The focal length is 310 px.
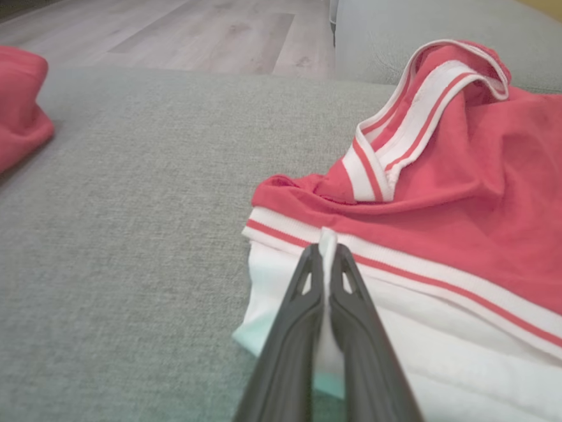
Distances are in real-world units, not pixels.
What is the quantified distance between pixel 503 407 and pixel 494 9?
84.6cm

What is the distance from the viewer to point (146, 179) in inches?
7.23

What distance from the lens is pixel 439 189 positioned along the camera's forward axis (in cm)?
14.2

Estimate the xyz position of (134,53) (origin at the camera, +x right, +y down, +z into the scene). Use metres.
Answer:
(-0.617, -0.670, 1.440)

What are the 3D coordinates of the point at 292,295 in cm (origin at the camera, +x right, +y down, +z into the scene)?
(0.3, 2.2, 8.2)

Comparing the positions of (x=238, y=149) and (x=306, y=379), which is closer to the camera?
(x=306, y=379)

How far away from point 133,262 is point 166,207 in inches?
1.37

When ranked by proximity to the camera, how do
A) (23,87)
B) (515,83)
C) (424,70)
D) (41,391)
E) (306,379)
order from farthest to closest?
(515,83) > (23,87) > (424,70) > (41,391) > (306,379)

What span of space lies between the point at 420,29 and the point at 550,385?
0.595 m

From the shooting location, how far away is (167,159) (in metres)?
0.197

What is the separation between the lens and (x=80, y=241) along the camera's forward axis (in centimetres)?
15.3

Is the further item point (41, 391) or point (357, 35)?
point (357, 35)

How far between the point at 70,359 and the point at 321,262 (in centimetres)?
9.6

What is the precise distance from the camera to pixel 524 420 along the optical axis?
7.8 cm

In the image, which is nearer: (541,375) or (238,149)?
(541,375)

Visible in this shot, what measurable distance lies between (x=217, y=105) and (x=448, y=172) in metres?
0.180

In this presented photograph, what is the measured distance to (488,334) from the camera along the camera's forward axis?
4.03 inches

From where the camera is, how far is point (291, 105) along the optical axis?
252 millimetres

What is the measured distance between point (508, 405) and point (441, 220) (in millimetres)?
78

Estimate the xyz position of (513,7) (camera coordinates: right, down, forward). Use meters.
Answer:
(0.558, -0.496, 0.689)

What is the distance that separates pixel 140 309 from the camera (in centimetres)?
12.7

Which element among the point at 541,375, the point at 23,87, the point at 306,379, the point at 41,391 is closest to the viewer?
the point at 306,379

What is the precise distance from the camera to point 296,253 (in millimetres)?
133
